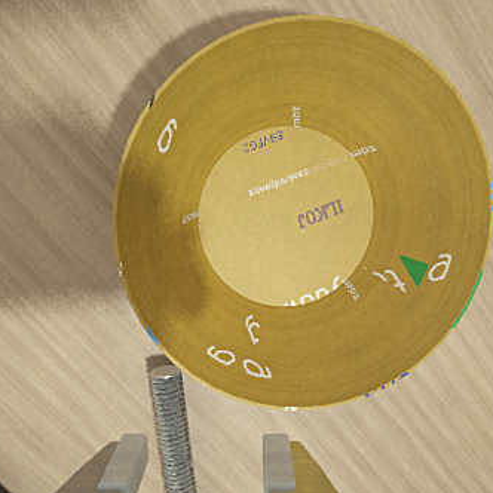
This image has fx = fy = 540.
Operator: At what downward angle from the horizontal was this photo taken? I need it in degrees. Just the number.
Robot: 79
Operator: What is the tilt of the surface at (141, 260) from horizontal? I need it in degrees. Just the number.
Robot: 54
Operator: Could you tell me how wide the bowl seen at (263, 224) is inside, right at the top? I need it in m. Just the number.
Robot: 0.12
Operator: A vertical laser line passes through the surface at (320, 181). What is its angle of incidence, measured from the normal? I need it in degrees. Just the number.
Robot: 0
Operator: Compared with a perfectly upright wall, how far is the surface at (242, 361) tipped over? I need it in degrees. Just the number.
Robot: 37
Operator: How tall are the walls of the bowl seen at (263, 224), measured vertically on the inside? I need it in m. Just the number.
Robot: 0.03
